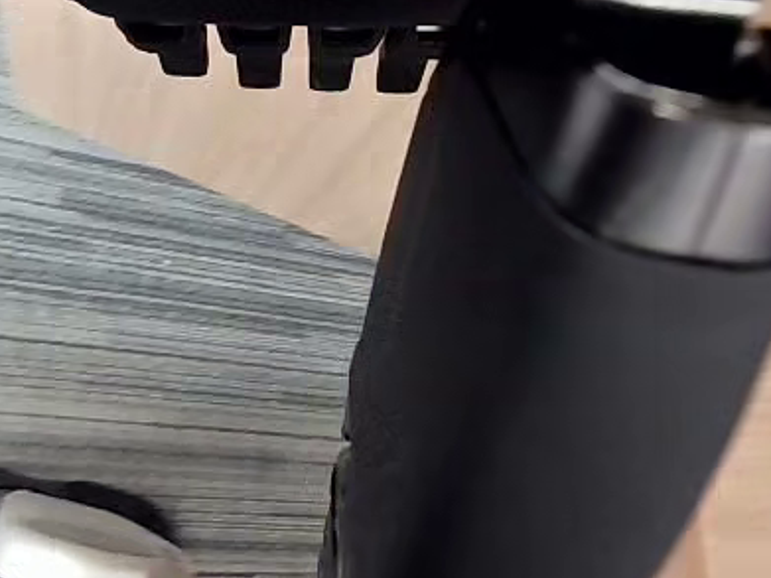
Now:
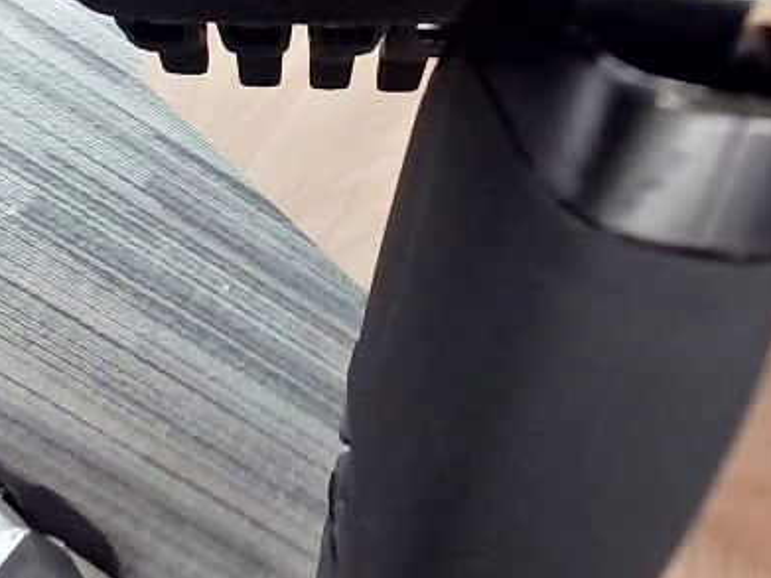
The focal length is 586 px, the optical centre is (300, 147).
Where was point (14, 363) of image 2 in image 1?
[4, 399]
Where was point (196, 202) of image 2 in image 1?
[112, 199]
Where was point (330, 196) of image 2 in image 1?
[228, 158]
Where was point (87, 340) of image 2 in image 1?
[62, 354]
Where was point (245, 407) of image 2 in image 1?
[221, 352]
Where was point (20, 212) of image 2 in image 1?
out of view
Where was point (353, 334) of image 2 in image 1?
[291, 258]
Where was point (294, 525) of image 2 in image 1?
[294, 424]
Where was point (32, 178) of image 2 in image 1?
out of view
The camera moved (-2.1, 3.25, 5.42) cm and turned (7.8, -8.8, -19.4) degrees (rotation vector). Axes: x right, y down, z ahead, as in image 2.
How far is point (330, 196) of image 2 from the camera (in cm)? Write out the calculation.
Same point in image 1: (228, 158)
Lens distortion: small
Without the rotation = (228, 158) rotated by (-7.8, 8.8, 19.4) degrees = (304, 227)
Shift in y = 227 - 196 = 31 px
Pixels from centre = 227 - 147 = 80 px
Depth = (focal length * move down - pixels from centre * move ahead) / shift = (586 * 3.25 - 80 * 5.42) / 31 = (1904.5 - 433.6) / 31 = 1470.9 / 31 = 47.4 cm
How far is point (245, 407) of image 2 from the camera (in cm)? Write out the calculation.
Same point in image 1: (221, 352)
Lens distortion: small
Without the rotation = (221, 352) rotated by (-7.8, 8.8, 19.4) degrees = (229, 415)
Shift in x = 229 - 245 = -16 px
Pixels from centre = 229 - 300 = -71 px
Depth = (focal length * move right - pixels from centre * move ahead) / shift = (586 * (-2.1) - (-71) * 5.42) / (-16) = (-1230.6 - (-384.82)) / (-16) = -845.78 / (-16) = 52.9 cm
